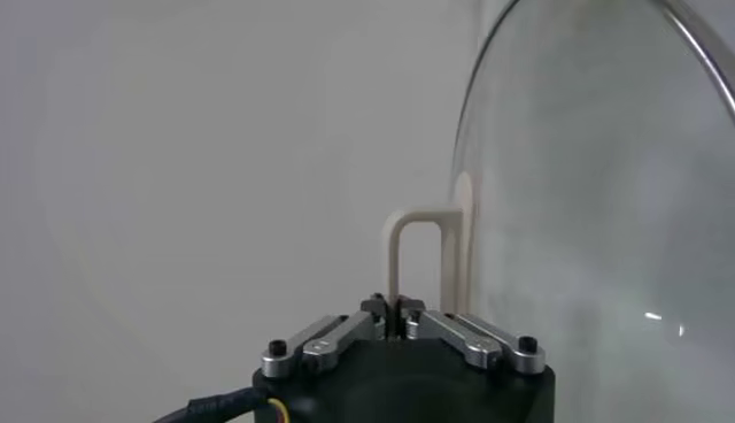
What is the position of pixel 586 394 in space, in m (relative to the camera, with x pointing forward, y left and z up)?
(0.248, -0.143, -0.119)

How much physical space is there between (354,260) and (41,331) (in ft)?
1.681

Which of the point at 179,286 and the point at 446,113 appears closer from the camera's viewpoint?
the point at 446,113

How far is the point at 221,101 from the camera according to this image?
0.534 meters

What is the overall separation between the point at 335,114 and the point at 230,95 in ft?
0.499

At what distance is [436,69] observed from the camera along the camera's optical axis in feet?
1.724

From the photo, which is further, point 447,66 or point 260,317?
point 260,317

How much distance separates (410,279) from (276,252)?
0.207 m

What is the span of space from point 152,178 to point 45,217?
0.181 m

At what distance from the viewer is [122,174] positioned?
1.812 feet

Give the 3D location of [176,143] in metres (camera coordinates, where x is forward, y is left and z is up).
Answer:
(0.545, 0.283, 0.104)

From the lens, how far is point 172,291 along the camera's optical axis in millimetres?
579

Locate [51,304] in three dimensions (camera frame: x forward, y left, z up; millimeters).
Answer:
(586, 503, -139)

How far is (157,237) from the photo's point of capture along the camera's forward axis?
567mm

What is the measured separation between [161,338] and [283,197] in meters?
0.300

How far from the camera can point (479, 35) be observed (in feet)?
1.683

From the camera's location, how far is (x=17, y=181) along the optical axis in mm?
558

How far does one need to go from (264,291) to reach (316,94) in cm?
30.2

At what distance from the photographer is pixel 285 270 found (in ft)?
1.878

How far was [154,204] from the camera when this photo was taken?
1.833ft
